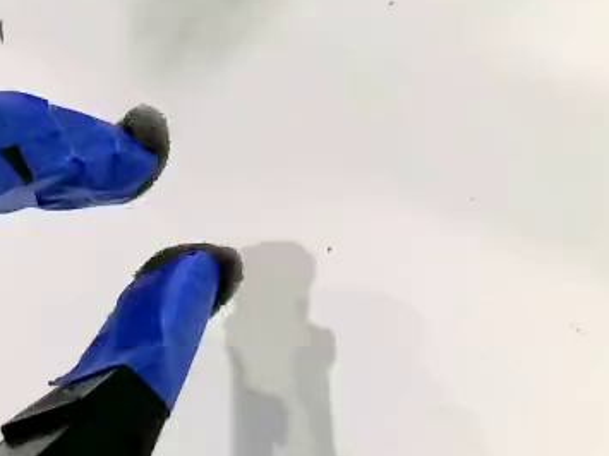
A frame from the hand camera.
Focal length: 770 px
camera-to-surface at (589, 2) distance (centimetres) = 14.1
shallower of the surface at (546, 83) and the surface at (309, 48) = surface at (546, 83)
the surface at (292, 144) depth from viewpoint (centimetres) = 16.1
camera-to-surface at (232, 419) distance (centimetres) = 14.9
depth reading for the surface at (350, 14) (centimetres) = 16.4
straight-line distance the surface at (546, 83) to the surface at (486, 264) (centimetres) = 3.5
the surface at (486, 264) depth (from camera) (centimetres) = 13.6
